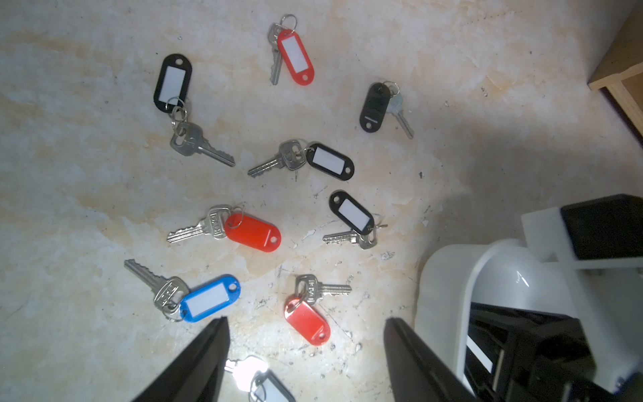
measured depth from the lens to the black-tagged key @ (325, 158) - 8.2 in
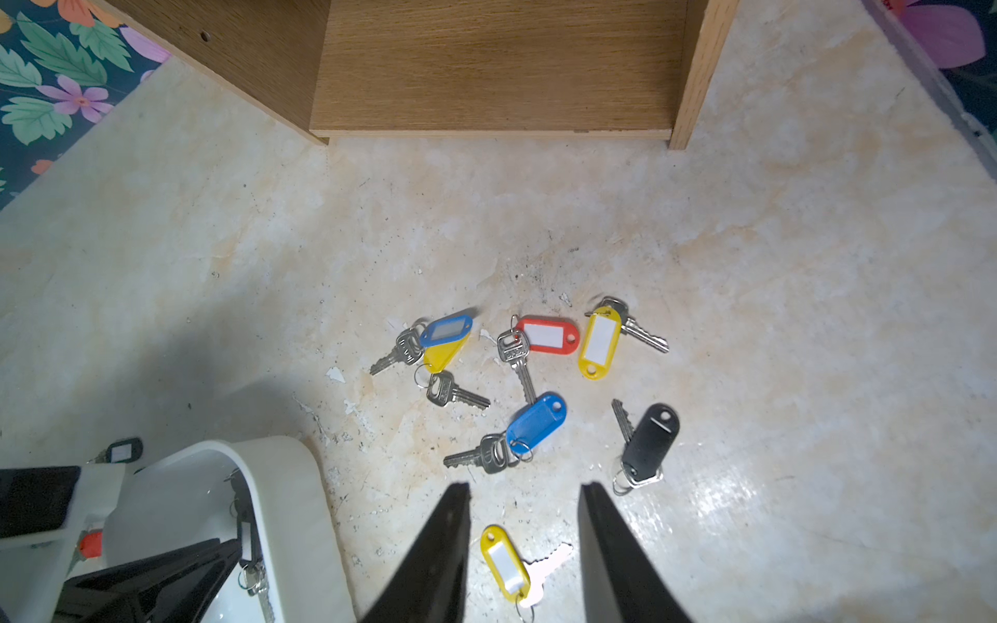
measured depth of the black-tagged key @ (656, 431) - 9.1 in
